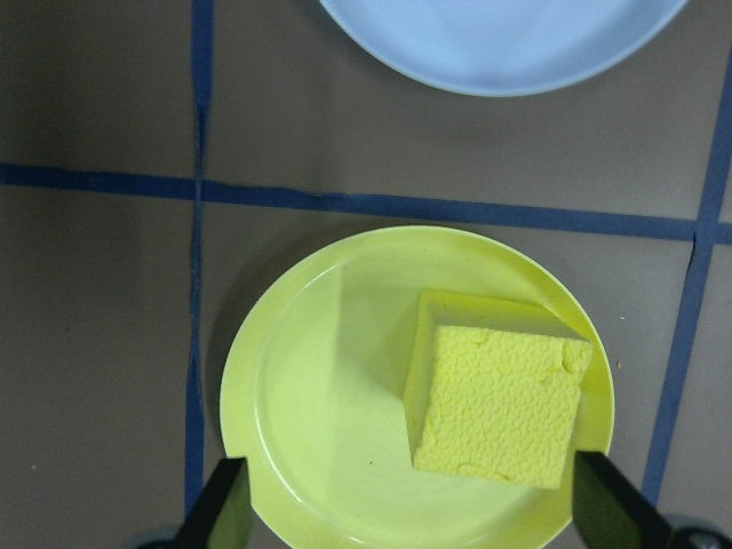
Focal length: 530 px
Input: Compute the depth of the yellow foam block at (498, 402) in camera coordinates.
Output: 0.210 m
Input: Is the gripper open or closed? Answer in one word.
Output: Open
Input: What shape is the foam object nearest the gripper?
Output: A cube-like block
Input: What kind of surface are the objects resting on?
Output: A grey-brown surface with blue tape lines
